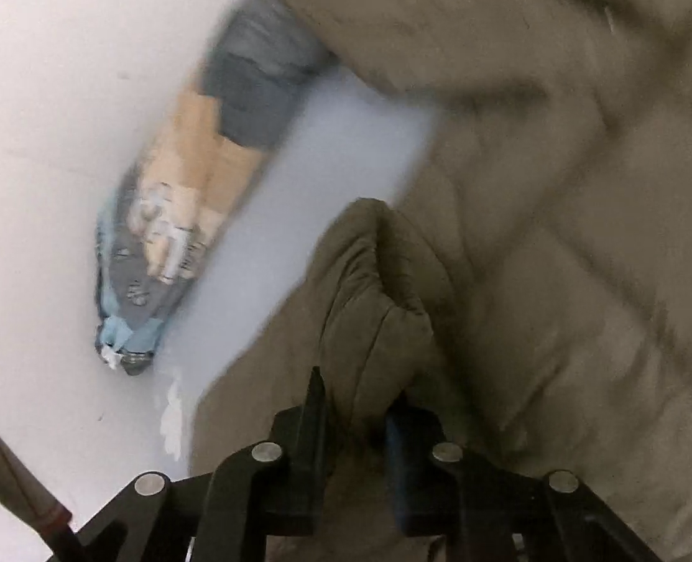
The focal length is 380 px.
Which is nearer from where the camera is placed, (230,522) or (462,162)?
(230,522)

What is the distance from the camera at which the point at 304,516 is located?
0.066 m

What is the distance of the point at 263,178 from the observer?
0.470m

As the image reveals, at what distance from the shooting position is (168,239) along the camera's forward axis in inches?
20.66

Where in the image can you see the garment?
(374, 272)

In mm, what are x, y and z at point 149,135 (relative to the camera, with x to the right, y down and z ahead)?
(-521, -382, 864)

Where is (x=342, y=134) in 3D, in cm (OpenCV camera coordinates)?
(-0.3, -14.1, 35.0)

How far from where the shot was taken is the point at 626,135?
0.391 ft

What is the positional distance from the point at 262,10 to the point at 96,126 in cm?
74.6

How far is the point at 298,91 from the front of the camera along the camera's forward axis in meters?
0.427

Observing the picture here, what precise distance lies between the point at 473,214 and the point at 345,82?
0.273 metres

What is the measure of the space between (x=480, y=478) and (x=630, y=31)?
0.673 feet

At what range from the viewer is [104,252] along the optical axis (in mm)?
720

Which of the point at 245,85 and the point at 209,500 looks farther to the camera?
the point at 245,85

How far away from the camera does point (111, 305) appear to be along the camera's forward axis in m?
0.636

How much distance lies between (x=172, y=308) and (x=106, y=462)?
37.5cm

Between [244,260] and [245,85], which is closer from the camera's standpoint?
[245,85]

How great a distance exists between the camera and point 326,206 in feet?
1.121
